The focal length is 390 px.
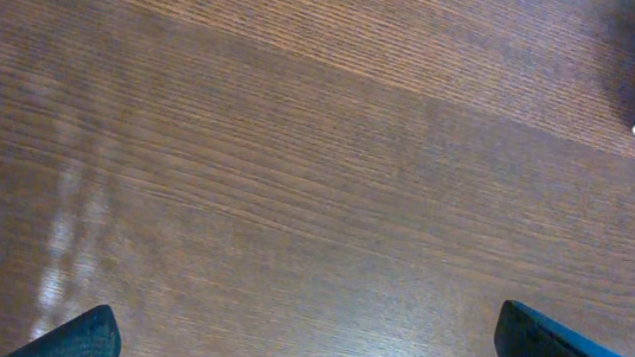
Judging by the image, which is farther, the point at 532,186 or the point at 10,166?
the point at 532,186

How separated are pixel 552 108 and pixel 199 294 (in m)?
0.26

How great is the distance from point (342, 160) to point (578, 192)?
0.16 m

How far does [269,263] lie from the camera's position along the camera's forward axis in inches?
9.62

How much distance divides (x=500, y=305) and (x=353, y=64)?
189 mm

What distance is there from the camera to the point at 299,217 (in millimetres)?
242

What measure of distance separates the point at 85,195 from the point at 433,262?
0.731 feet

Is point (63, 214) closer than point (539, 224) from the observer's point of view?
Yes

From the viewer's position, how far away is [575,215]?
259 mm

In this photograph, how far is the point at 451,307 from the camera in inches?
10.22

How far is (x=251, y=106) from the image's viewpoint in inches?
9.09

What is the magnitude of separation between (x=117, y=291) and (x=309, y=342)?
12.8 centimetres

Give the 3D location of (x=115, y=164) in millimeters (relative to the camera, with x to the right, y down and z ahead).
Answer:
(-121, -9, 228)

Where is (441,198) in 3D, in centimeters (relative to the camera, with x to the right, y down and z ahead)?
(8.0, 1.3, 24.9)

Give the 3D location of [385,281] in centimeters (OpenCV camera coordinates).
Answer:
(4.5, 6.8, 25.3)

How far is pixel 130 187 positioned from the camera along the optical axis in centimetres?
23.0

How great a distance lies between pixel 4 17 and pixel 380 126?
0.734 feet

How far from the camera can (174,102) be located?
0.743 feet

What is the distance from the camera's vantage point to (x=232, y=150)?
0.765 ft

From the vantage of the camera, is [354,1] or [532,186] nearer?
[354,1]

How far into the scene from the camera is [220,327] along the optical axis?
24.7 cm
